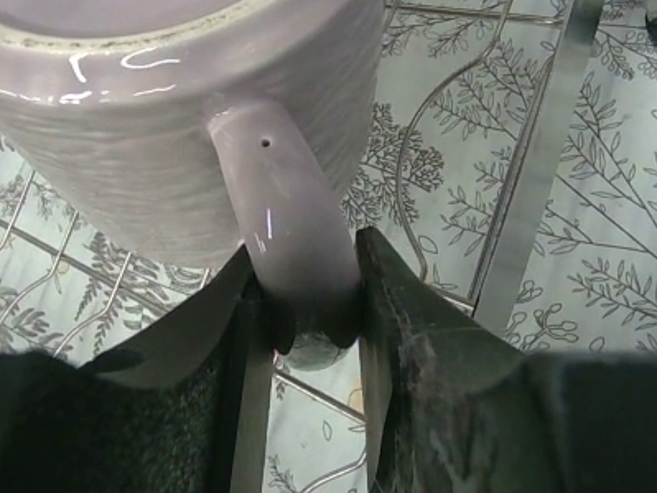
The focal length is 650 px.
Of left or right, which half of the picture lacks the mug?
right
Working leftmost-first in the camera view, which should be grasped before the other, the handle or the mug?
the mug
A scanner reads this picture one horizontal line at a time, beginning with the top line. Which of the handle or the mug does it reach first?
the mug
